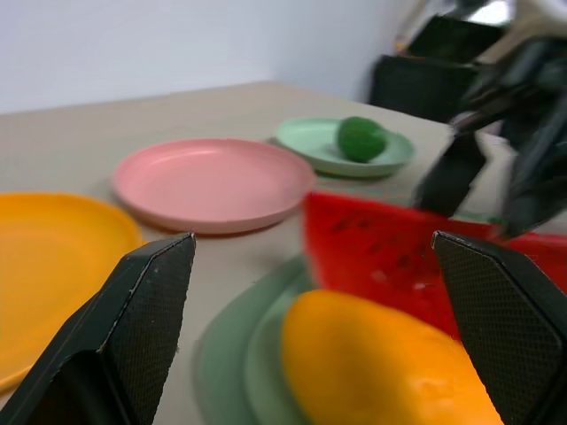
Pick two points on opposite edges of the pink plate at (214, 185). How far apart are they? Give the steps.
Real size ≈ 18.6 cm
Edge pixels: (114, 185), (312, 185)
Size in pixels = 312 - 114 = 198 px
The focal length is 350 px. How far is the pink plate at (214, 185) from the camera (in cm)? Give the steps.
Distance = focal length · real size / size in pixels = 350 · 18.6 / 198 = 32.9 cm
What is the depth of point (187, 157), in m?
0.415
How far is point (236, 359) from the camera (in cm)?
18.6
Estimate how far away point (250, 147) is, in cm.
43.5
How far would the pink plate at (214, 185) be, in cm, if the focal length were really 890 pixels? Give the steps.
Distance = focal length · real size / size in pixels = 890 · 18.6 / 198 = 83.6 cm
